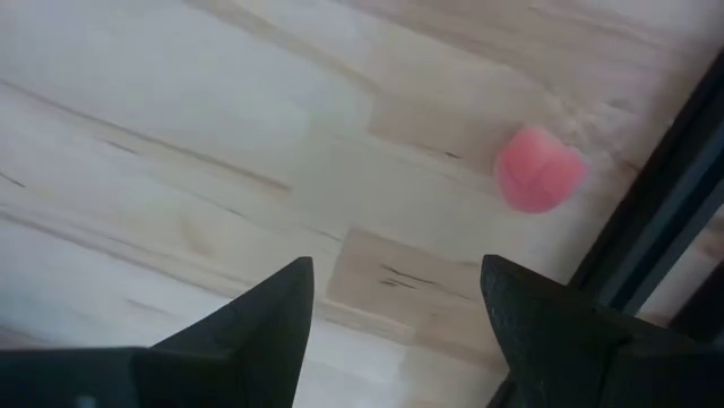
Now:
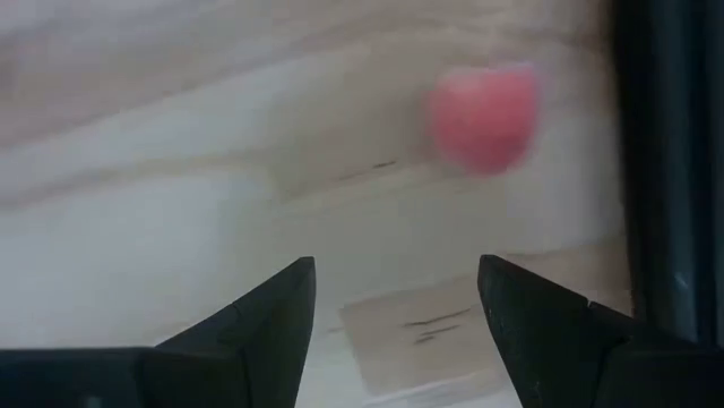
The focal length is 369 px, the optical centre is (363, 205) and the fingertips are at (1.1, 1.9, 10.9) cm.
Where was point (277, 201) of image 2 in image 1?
[365, 129]
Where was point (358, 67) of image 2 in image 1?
[476, 78]
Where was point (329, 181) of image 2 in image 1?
[407, 141]
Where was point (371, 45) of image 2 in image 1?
[494, 69]
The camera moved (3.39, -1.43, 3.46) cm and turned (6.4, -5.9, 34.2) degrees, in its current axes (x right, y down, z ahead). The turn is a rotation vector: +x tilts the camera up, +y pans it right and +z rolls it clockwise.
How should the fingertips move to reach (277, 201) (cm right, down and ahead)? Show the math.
In image 1: (365, 129)
Lens distortion: small
Without the rotation = (365, 129) rotated by (-6.4, 5.9, -34.2) degrees = (370, 170)
Shift in x = 370 - 277 = 93 px
Pixels from centre = 370 - 363 = 7 px
Depth = (focal length * move right - pixels from centre * move ahead) / shift = (369 * 3.39 - 7 * 3.46) / 93 = (1250.91 - 24.22) / 93 = 1226.69 / 93 = 13.2 cm
Right of the camera = (x - centre x) * depth / focal length = (277 - 363) * 13.2 / 369 = -3.1 cm
Down from the camera = (y - centre y) * depth / focal length = (201 - 205) * 13.2 / 369 = -0.1 cm
From the fingertips = (right, down, depth) - fingertips = (-3.1, -0.1, 13.2) - (1.1, 1.9, 10.9) = (-4.2, -2.0, 2.3) cm
Between the fingers? no
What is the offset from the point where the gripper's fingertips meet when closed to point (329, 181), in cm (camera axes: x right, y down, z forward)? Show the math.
In image 1: (407, 141)
Lens distortion: small
Without the rotation = (407, 141) rotated by (-6.4, 5.9, -34.2) degrees = (411, 155)
Shift in x = 411 - 329 = 82 px
Pixels from centre = 411 - 363 = 48 px
Depth = (focal length * move right - pixels from centre * move ahead) / shift = (369 * 3.39 - 48 * 3.46) / 82 = (1250.91 - 166.08) / 82 = 1084.83 / 82 = 13.2 cm
Right of the camera = (x - centre x) * depth / focal length = (329 - 363) * 13.2 / 369 = -1.2 cm
Down from the camera = (y - centre y) * depth / focal length = (181 - 205) * 13.2 / 369 = -0.9 cm
From the fingertips = (right, down, depth) - fingertips = (-1.2, -0.9, 13.2) - (1.1, 1.9, 10.9) = (-2.3, -2.8, 2.3) cm
Between the fingers? no
